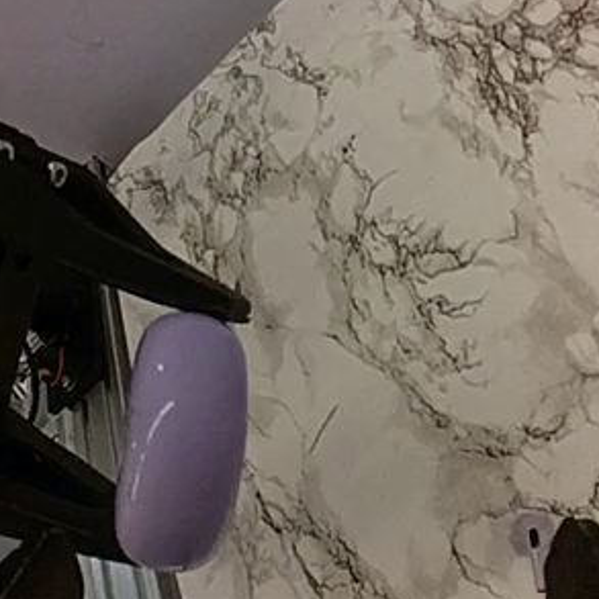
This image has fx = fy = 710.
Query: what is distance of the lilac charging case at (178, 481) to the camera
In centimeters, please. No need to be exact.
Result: 10 cm
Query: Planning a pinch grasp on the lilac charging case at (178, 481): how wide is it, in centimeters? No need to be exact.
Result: 2 cm
